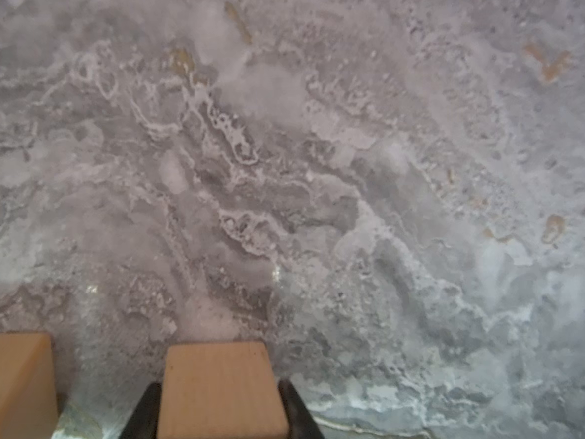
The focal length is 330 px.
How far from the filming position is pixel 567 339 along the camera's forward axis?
0.14 m

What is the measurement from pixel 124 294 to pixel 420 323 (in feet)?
0.30

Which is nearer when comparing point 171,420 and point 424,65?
point 171,420

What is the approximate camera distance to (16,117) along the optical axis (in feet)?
0.22

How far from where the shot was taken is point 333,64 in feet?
0.29

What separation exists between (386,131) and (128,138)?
0.07 m

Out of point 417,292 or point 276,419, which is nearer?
point 276,419

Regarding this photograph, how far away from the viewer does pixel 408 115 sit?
99 millimetres

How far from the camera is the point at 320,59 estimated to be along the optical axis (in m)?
0.09

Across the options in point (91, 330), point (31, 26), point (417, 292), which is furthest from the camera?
point (417, 292)

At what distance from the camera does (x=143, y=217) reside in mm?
84

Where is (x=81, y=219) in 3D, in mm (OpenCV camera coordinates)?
(-56, 0, 78)

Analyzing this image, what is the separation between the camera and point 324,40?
87 millimetres

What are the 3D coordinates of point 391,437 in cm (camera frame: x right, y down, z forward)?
(3.3, 7.1, 13.0)

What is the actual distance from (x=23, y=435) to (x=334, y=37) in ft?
0.39

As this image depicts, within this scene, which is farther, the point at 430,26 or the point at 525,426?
the point at 525,426

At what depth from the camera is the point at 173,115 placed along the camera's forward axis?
0.08 meters

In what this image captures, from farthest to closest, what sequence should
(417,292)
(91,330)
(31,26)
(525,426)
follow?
(525,426) > (417,292) > (91,330) > (31,26)

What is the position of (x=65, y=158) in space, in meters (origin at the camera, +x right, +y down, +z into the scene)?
(-0.057, -0.014, 0.074)

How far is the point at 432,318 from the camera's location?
121 mm

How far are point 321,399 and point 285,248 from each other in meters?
0.05

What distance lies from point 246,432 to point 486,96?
10.2 centimetres

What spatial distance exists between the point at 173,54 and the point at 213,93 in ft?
0.04
